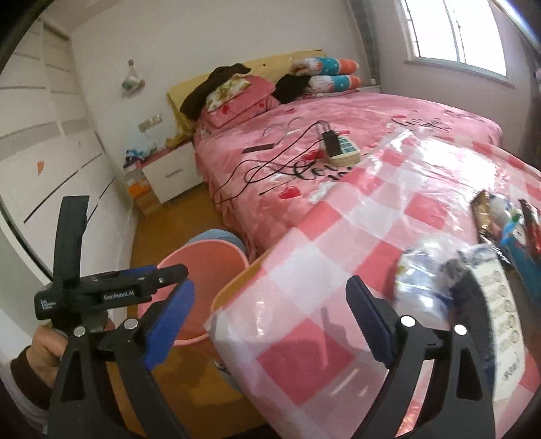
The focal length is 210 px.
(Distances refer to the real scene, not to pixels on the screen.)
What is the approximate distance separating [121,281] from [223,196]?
0.65 metres

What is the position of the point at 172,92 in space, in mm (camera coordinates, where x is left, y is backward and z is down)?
(961, -1528, -1255)

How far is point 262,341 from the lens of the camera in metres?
0.15

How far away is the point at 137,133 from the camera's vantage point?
161.5 cm

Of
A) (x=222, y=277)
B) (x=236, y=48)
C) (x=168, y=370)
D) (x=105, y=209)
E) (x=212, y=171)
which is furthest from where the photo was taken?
(x=236, y=48)

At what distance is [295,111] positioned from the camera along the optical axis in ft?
4.38

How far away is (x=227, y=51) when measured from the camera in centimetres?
156.0

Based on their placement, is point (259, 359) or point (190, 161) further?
point (190, 161)

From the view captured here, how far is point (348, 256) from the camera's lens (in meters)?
0.20

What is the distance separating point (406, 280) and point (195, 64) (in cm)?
230.4

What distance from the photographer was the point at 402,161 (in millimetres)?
308

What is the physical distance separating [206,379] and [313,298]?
0.77 metres

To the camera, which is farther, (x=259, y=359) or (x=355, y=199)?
(x=355, y=199)

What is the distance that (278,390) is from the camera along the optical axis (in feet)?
0.38

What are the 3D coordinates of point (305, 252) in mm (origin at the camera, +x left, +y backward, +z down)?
(-32, -206, 28)

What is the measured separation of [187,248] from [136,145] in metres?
1.96

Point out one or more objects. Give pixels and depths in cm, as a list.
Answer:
- white nightstand [171, 174]: 164.5 cm

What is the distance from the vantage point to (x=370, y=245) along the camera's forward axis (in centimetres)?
20.0
